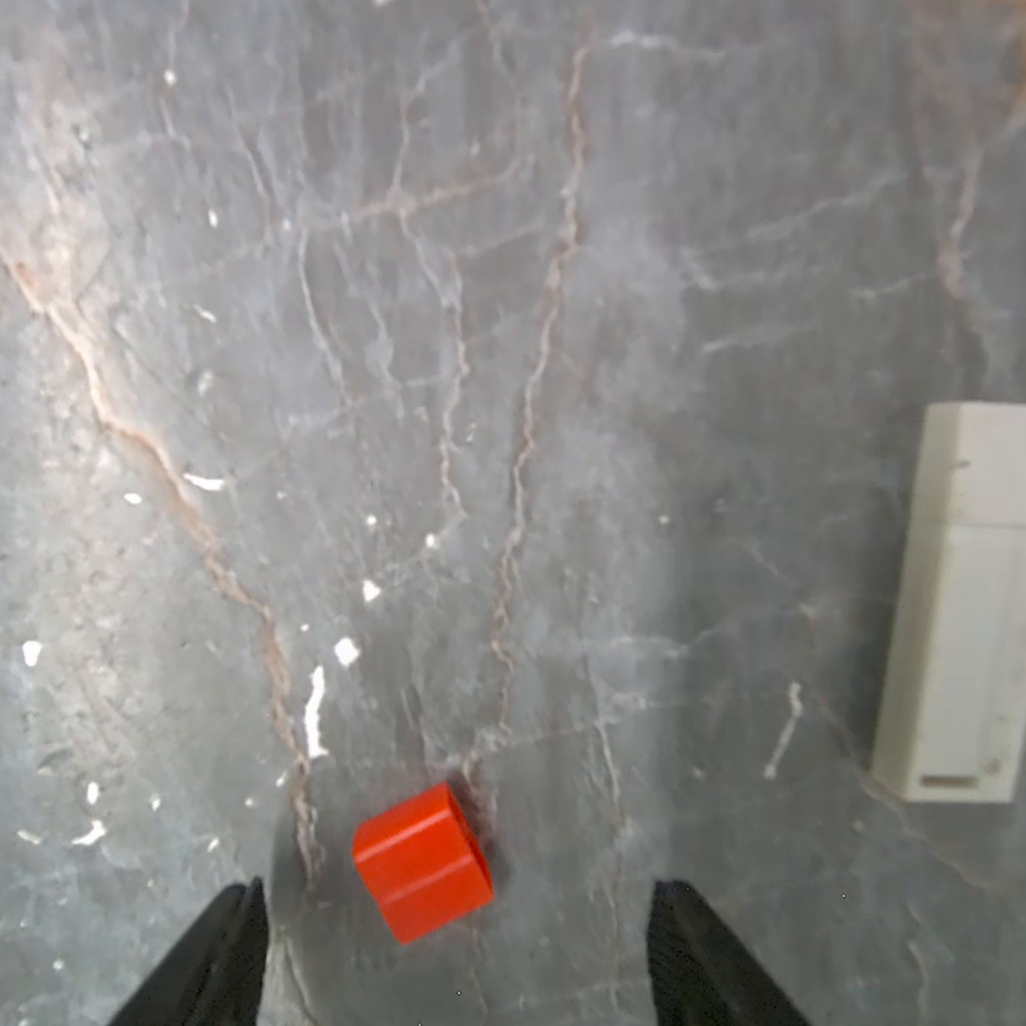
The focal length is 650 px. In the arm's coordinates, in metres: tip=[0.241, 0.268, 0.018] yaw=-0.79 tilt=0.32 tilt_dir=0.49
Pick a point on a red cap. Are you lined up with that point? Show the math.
Red cap: pixel (421, 862)
Spot straight below the gripper: (460, 903)
Error right in the picture ≈ -0.006 m
Error up in the picture ≈ 0.006 m
Picture right, in the arm's axes = (cos(yaw), sin(yaw)) = (cos(-0.79), sin(-0.79)) = (0.704, -0.710)
Picture up, in the arm's axes = (-sin(yaw), cos(yaw)) = (0.710, 0.704)
Move = error right * picture right + error up * picture up = -0.006 * (0.704, -0.710) + 0.006 * (0.710, 0.704) = (0.000, 0.008) m
New position = tip + move = (0.241, 0.268) + (0.000, 0.008) = (0.241, 0.276) m
Length of the move = sqrt(0.000^2 + 0.008^2) = 0.008 m
Lined up (within 0.02 m)? 0.008 < 0.02, so yes
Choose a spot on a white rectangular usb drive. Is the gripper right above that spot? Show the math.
White rectangular usb drive: pixel (992, 493)
Spot straight below the gripper: (460, 903)
Error right in the picture ≈ 0.075 m
Error up in the picture ≈ 0.057 m
Picture right, in the arm's axes = (cos(yaw), sin(yaw)) = (cos(-0.79), sin(-0.79)) = (0.704, -0.710)
Picture up, in the arm's axes = (-sin(yaw), cos(yaw)) = (0.710, 0.704)
Move = error right * picture right + error up * picture up = 0.075 * (0.704, -0.710) + 0.057 * (0.710, 0.704) = (0.093, -0.013) m
New position = tip + move = (0.241, 0.268) + (0.093, -0.013) = (0.334, 0.255) m
Length of the move = sqrt(0.093^2 + (-0.013)^2) = 0.094 m
Lined up (within 0.02 m)? 0.094 >= 0.02, so no
